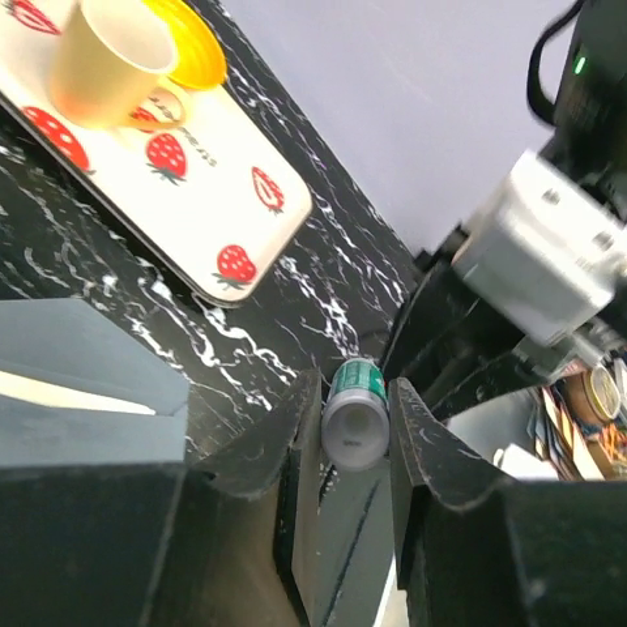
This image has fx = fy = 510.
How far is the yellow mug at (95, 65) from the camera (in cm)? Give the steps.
Physical span ≈ 10.2 cm
Opposite edges: (51, 65), (175, 65)
Span in pixels = 175 − 51 = 124 px
Distance from the camera = focal length × physical span / span in pixels = 510 × 10.2 / 124 = 42.0 cm
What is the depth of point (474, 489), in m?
0.070
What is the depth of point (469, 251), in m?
0.163
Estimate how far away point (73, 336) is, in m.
0.384
